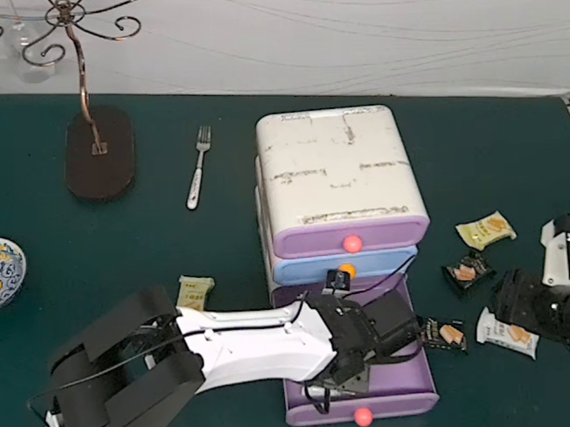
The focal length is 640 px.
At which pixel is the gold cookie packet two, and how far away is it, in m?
(480, 234), 1.029 m
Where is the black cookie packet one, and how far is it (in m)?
(459, 278), 0.980 m
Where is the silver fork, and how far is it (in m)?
(203, 141), 1.171 m
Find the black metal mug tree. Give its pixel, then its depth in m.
(99, 148), 1.132 m
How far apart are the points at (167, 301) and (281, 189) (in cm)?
33.1
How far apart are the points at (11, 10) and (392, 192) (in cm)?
61.4
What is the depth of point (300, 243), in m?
0.801
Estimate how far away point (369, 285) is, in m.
0.818
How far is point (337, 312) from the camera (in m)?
0.662
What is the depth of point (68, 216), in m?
1.081
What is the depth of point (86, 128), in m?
1.078
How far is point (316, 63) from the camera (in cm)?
118.1
